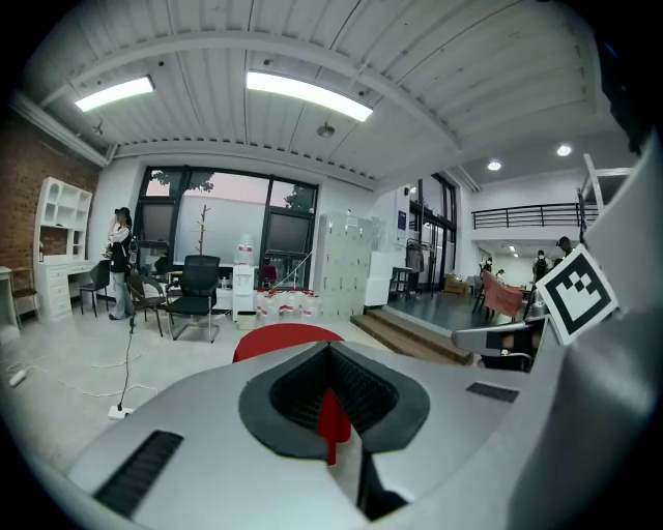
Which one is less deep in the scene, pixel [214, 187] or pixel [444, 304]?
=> pixel [214, 187]
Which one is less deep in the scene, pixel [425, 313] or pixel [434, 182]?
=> pixel [425, 313]
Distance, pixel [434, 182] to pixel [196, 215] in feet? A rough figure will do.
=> 23 feet
